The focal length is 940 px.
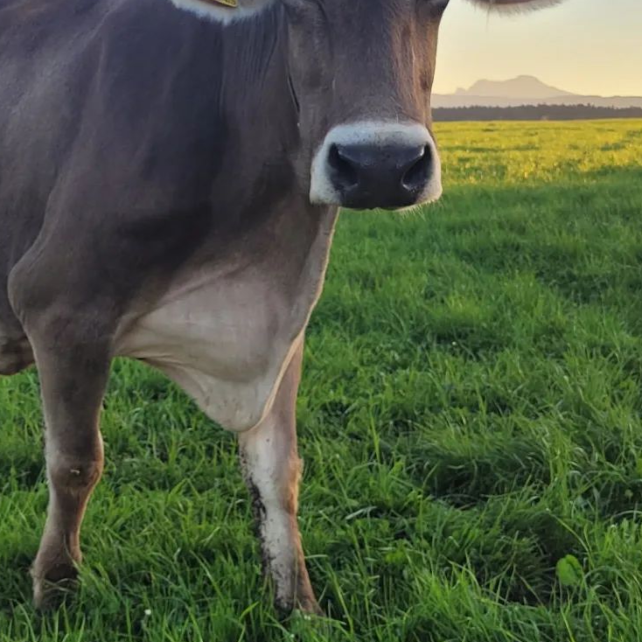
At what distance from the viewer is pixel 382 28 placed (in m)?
2.65

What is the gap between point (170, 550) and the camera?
3775mm

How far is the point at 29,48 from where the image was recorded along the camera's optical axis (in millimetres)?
3676

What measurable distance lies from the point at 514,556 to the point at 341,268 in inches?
200

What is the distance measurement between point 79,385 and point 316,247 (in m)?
0.96

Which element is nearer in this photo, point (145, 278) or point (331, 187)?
point (331, 187)

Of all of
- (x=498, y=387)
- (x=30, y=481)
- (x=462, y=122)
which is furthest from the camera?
(x=462, y=122)

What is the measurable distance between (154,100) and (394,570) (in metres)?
1.97

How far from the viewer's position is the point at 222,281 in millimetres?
3295

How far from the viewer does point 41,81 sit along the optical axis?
3525 millimetres

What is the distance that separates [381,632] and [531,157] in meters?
19.0

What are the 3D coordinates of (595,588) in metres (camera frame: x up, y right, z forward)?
(-0.90, 0.93, 3.26)

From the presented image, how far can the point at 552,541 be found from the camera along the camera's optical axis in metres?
3.86

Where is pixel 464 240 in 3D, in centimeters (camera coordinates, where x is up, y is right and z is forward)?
(84, 148, 966)

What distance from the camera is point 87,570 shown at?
3.51 meters

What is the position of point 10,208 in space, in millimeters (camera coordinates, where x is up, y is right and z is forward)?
(423, -1161, 3481)

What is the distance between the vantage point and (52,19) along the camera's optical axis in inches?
147

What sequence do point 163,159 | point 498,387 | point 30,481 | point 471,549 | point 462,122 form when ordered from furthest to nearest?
point 462,122
point 498,387
point 30,481
point 471,549
point 163,159

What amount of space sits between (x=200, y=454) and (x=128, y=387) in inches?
47.7

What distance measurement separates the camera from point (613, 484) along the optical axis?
168 inches

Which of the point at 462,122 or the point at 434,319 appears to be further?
the point at 462,122

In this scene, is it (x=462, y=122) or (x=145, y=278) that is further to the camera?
(x=462, y=122)

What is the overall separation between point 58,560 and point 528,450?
223cm
